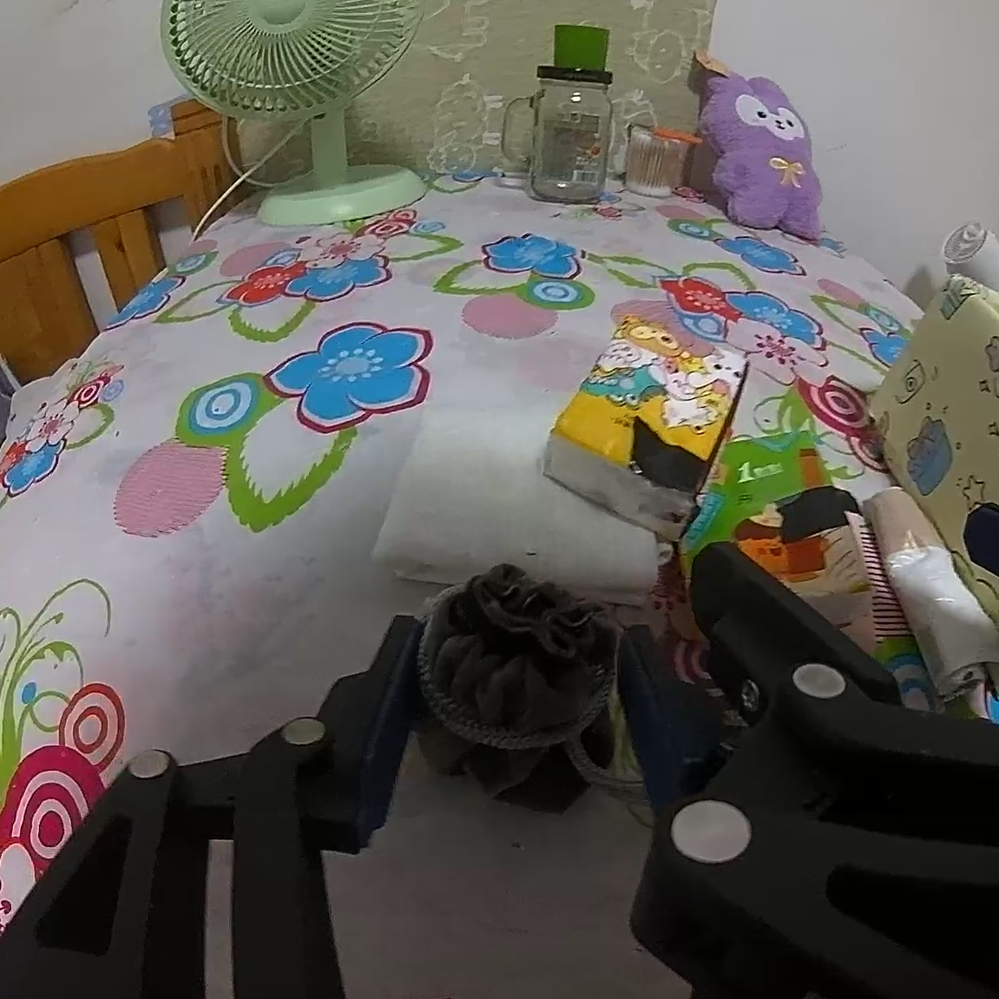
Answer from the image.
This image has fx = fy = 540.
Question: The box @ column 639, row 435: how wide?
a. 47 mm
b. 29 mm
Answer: a

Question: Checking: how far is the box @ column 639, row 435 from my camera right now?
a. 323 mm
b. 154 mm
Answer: b

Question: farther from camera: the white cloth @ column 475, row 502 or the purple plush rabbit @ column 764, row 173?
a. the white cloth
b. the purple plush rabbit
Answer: b

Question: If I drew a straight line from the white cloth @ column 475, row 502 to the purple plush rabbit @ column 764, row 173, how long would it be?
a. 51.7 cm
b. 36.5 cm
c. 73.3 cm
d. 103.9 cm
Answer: a

